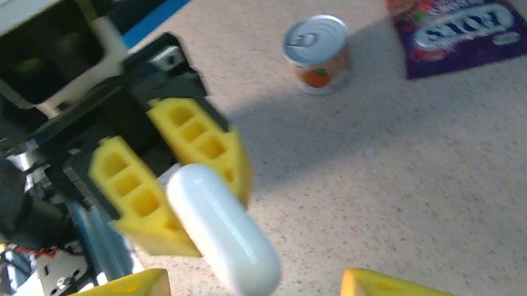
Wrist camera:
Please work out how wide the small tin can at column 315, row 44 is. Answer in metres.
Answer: About 0.069 metres across.
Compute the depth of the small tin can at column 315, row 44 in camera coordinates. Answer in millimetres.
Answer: 407 millimetres or so.
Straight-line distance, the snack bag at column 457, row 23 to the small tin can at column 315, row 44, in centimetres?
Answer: Close to 15.3 centimetres.
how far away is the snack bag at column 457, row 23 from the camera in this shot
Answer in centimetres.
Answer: 38.4 centimetres.
